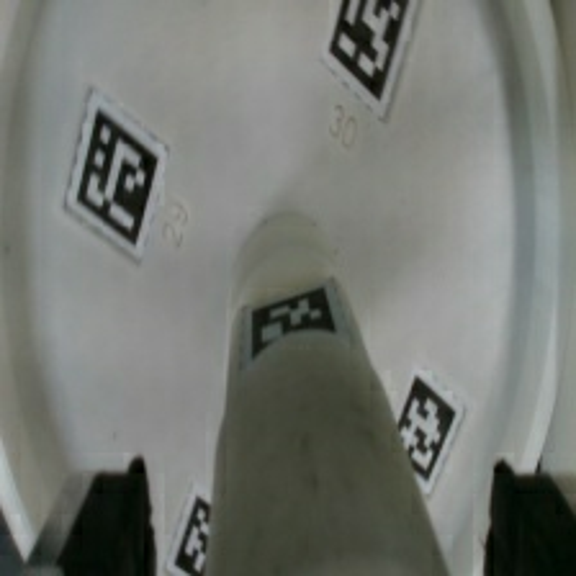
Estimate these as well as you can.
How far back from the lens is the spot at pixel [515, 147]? I'd say 148 mm.
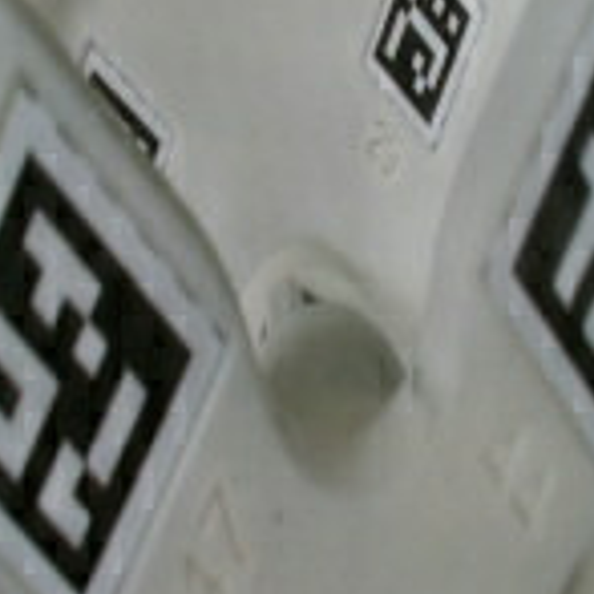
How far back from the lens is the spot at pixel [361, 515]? I'd say 73 mm.
